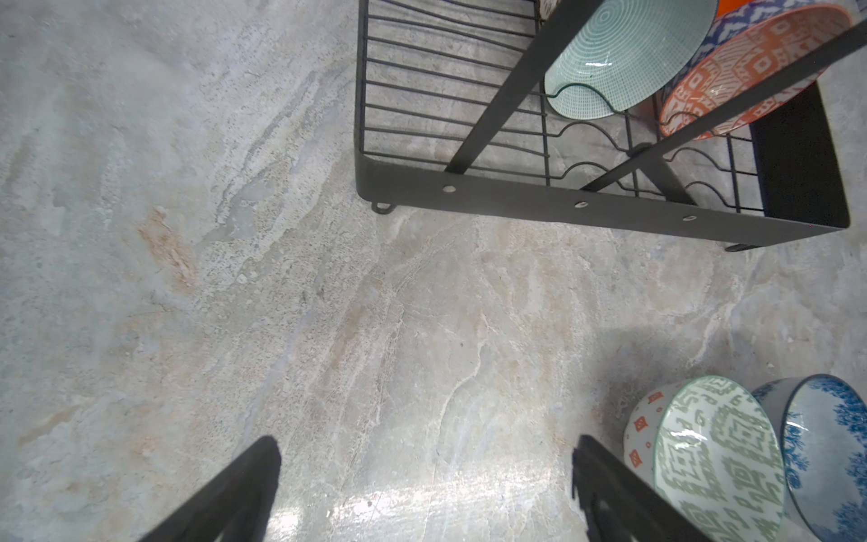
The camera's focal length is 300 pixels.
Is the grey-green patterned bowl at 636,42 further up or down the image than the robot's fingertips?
Up
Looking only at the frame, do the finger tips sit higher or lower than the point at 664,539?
Higher
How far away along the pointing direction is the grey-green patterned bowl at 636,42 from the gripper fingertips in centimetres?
About 23.8 centimeters
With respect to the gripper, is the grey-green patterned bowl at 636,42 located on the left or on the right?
Right
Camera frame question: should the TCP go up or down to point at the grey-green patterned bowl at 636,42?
Up
